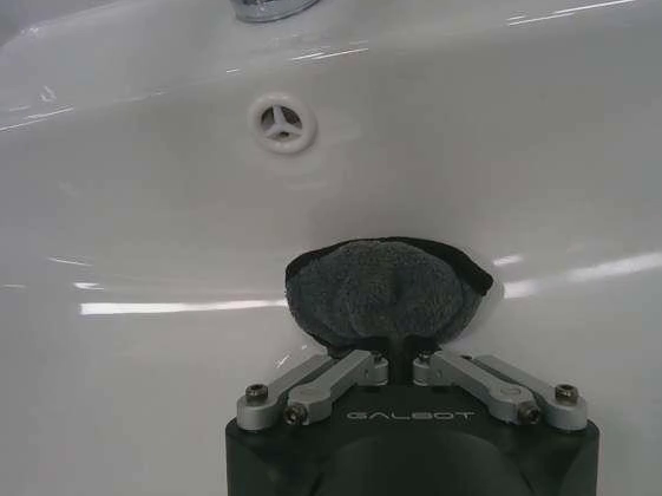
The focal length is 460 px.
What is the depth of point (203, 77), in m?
0.19
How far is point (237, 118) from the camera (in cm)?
18.8
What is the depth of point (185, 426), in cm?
23.4
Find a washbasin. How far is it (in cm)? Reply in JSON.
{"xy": [538, 112], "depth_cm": 17.6}
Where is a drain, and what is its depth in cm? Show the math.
Location: (281, 123)
Opposite edges: (249, 123), (315, 123)
Apparent size = 315 - 249 = 66 px
Actual size ≈ 2.8 cm
Depth = focal length · actual size / apparent size = 460 · 2.8 / 66 = 19.5 cm
